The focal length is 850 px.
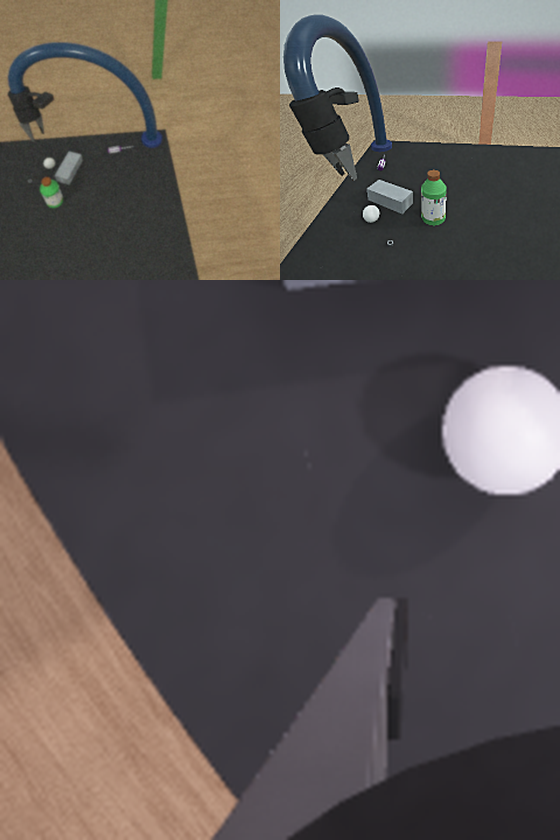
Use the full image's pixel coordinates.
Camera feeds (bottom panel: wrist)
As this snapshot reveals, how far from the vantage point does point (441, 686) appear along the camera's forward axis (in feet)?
1.022

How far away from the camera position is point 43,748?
1.143m

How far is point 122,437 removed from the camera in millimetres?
299

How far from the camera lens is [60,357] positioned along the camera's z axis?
0.294 meters

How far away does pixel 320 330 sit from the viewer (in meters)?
0.288
